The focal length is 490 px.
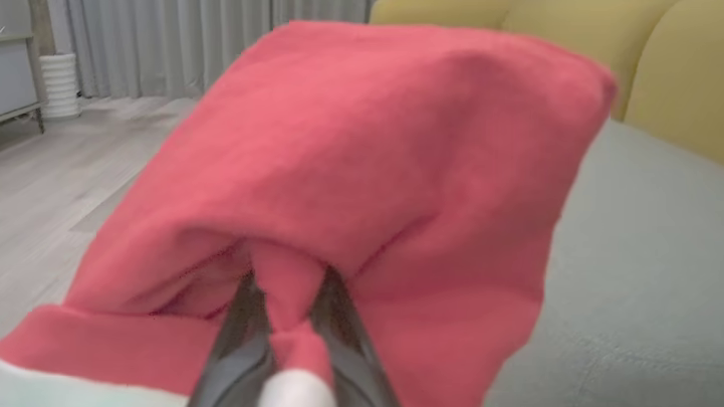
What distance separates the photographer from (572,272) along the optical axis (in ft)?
1.934

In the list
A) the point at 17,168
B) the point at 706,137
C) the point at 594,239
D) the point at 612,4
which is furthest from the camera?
the point at 17,168

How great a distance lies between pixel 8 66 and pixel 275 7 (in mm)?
1752

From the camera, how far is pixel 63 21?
10.616ft

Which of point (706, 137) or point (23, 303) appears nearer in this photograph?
point (23, 303)

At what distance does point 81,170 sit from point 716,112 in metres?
2.035

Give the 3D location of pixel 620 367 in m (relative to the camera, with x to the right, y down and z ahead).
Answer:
(0.238, 0.153, 0.479)

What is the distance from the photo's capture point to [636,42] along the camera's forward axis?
149.8 cm

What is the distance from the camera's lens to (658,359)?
1.566ft

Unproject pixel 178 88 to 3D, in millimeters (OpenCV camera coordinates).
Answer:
(-1322, -830, 3481)

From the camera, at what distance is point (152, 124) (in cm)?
269.8

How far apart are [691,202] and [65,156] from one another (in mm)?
2232

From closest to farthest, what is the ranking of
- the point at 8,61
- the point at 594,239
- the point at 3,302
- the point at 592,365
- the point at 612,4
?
the point at 592,365 → the point at 594,239 → the point at 3,302 → the point at 612,4 → the point at 8,61

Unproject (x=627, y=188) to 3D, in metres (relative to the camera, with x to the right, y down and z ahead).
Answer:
(0.402, -0.021, 0.816)

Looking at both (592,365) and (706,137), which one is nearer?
(592,365)

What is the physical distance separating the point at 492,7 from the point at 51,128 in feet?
7.838

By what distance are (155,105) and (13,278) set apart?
232.8 cm

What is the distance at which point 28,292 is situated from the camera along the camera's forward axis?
1049 millimetres

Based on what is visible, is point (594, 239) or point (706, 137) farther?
point (706, 137)

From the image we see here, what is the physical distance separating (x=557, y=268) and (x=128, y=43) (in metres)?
3.537

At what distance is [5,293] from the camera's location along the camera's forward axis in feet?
3.423

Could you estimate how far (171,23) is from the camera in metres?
3.339

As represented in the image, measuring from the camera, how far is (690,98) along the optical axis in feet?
4.111
